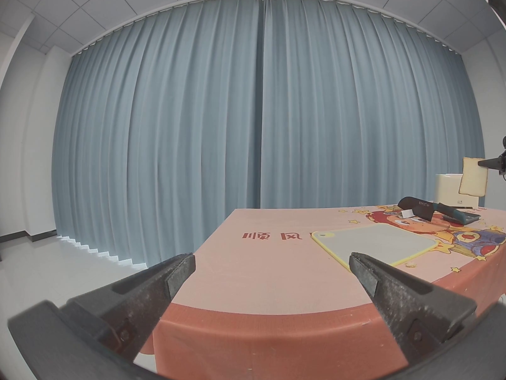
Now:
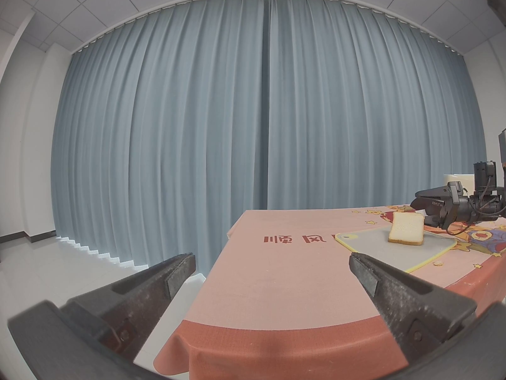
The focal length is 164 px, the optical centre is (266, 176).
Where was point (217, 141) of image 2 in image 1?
[212, 142]
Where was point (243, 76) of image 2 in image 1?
[237, 78]
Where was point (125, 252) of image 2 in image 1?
[124, 250]
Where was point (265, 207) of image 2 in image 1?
[257, 206]
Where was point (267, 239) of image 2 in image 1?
[247, 235]
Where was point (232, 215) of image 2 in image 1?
[225, 214]
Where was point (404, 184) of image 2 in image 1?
[399, 184]
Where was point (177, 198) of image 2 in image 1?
[173, 198]
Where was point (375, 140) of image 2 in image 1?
[368, 140]
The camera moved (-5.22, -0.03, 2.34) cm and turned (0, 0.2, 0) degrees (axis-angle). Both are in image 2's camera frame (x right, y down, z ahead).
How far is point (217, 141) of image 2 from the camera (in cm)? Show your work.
In image 1: (212, 142)
Lens distortion: small
Without the rotation = (212, 142) rotated by (0, -0.2, 0) degrees = (211, 142)
Shift in x = 211 - 217 = -6 px, too small to triangulate
Depth ≈ 118.4 cm
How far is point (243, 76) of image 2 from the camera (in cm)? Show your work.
In image 1: (237, 78)
Lens distortion: too large to triangulate
Depth ≈ 117.2 cm
